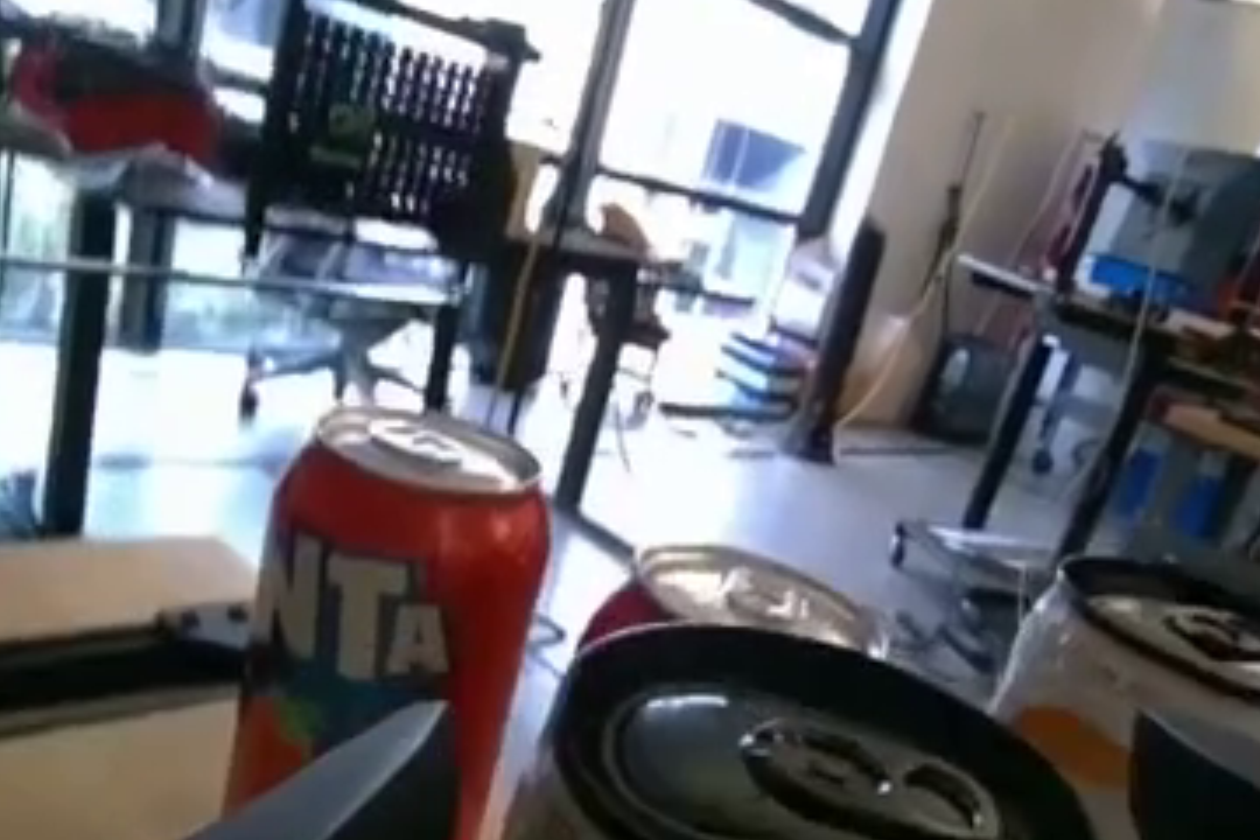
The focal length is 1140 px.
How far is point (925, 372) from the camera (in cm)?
518.2
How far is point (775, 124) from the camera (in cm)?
430.1
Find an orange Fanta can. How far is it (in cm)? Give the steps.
Pixel: (386, 610)
Endpoints: (254, 602), (519, 667)
Size in the image = sqrt((519 - 254)^2 + (667 - 602)^2) = 273 px
True size ≈ 6.3 cm
Depth = focal length * true size / size in the image = 1140 * 6.3 / 273 = 26.3 cm
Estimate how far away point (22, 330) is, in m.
2.664
